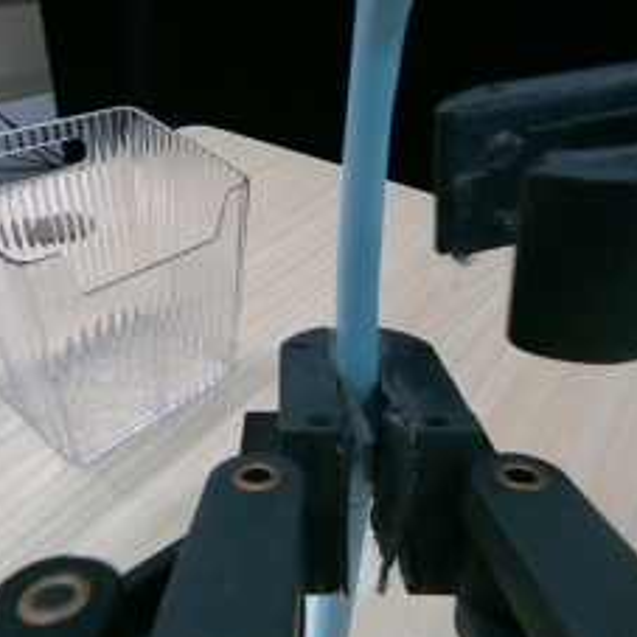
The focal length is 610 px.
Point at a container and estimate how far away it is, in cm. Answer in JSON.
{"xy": [91, 245], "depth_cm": 31.1}
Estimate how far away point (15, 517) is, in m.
0.24
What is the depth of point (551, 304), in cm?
7.1
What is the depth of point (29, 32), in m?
1.50
